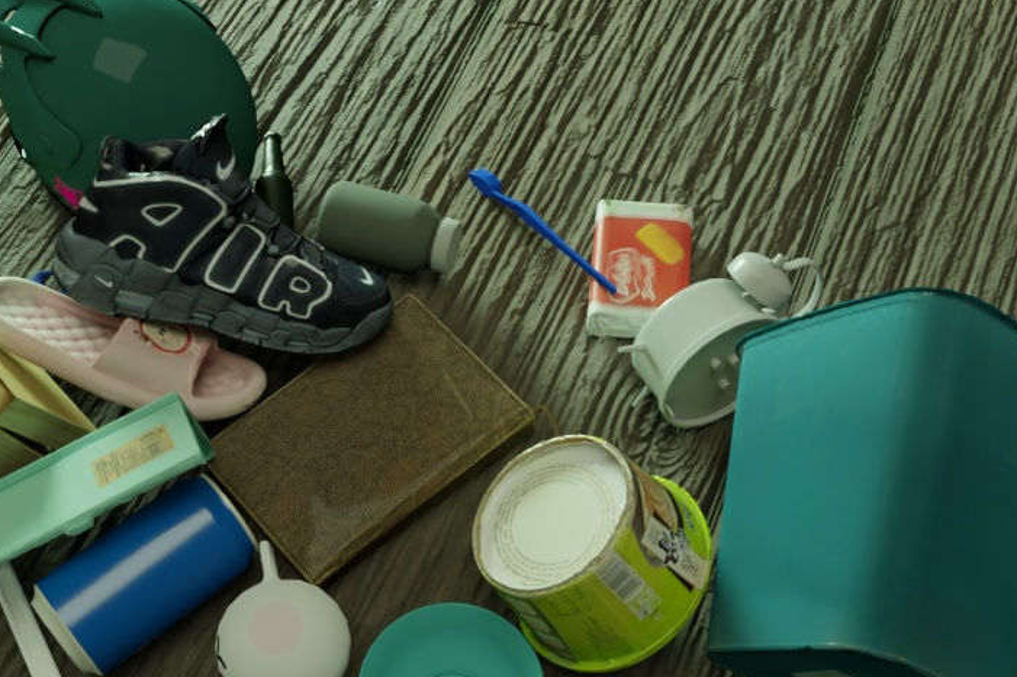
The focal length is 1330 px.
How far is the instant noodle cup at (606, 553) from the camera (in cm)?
87.3
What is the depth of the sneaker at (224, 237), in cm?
96.4
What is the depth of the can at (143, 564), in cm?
92.4
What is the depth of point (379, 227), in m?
1.028
